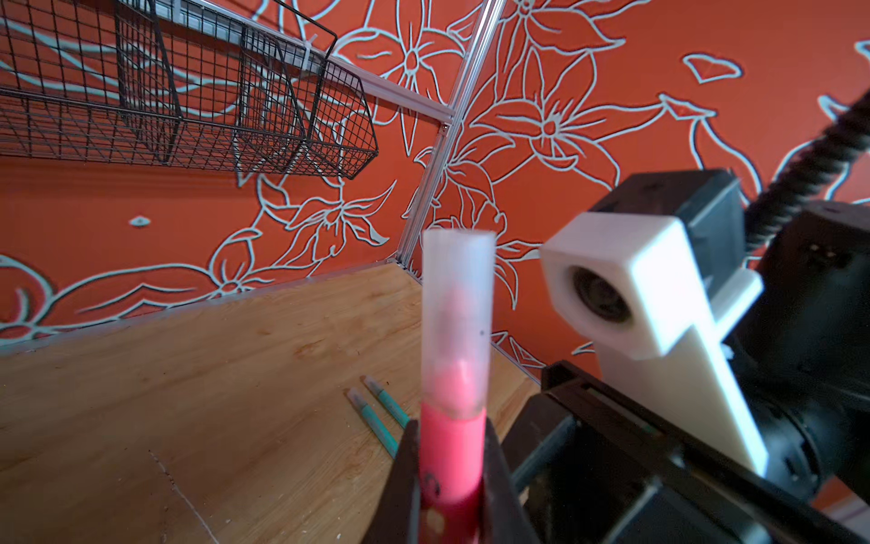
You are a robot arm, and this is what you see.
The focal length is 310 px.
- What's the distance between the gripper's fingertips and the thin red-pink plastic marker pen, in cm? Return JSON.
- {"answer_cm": 6.5}
